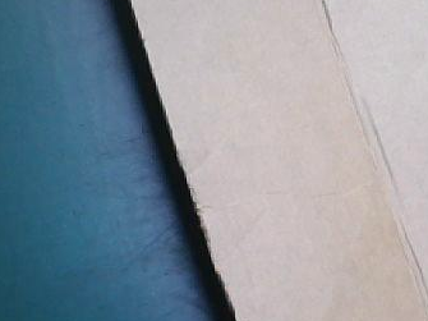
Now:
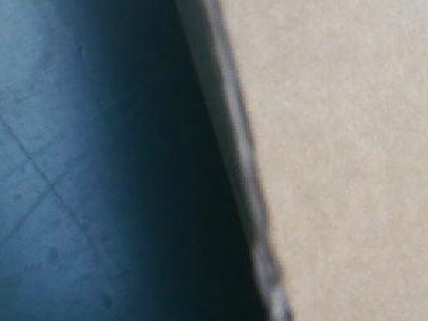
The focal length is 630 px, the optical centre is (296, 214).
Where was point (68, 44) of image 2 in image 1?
out of view
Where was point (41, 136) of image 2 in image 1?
out of view
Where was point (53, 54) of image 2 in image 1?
out of view
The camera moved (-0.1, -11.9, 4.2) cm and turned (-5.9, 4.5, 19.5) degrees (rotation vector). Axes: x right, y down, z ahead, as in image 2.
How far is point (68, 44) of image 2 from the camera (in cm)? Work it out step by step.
Same point in image 1: out of view, so can't triangulate
Depth by eye ≈ 25.6 cm
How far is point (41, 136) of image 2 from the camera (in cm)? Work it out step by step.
Same point in image 1: out of view, so can't triangulate
Depth by eye ≈ 24.8 cm
